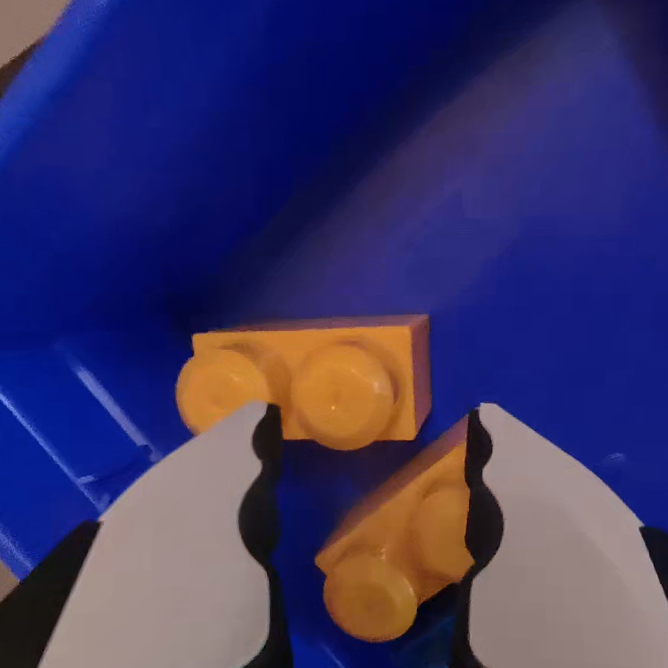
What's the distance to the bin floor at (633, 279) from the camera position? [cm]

18.1 centimetres.

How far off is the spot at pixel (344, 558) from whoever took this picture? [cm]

15.9 centimetres.

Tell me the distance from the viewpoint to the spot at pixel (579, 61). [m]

0.181 metres.

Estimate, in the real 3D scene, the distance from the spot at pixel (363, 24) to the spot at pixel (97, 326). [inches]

4.2 inches.

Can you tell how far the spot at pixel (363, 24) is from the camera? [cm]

15.5 centimetres.

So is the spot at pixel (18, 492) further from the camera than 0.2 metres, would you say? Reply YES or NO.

NO.

